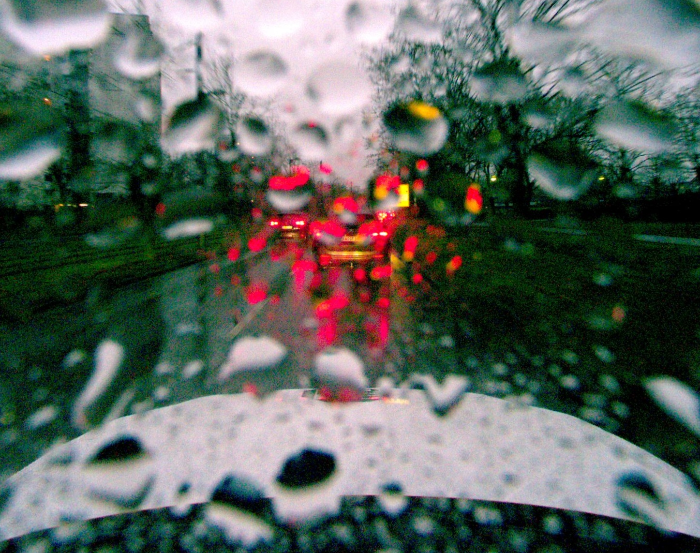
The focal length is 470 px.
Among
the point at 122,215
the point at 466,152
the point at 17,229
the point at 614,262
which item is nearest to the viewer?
the point at 614,262

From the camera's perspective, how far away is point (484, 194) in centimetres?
6125

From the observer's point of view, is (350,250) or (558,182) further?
(558,182)

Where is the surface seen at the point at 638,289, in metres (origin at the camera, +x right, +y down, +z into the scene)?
(4.63, 0.17, 7.80)

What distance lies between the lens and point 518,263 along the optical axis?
12177 mm

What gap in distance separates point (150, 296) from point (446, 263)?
27.5ft

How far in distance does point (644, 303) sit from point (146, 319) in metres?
11.9

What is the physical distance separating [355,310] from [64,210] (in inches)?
1659

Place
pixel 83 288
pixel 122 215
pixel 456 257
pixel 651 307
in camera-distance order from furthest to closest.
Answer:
pixel 122 215 > pixel 456 257 > pixel 83 288 > pixel 651 307

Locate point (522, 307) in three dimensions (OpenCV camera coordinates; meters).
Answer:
(2.50, 0.41, 7.05)

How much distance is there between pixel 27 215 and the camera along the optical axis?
125ft

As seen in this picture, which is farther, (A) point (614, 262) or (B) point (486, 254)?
(B) point (486, 254)

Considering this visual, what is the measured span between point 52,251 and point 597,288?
776 inches

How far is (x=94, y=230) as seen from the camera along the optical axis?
143 feet

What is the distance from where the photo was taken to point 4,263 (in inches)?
562

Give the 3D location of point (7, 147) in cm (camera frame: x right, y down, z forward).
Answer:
(-3261, -1210, 4243)

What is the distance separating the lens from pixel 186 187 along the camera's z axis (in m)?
66.1

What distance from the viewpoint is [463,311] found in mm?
7287

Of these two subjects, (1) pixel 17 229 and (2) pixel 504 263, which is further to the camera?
(1) pixel 17 229

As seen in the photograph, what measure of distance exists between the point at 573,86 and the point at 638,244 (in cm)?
866

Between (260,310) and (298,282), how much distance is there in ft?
9.41

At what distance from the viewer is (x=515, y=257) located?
1356 cm

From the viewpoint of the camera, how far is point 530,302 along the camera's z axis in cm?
737
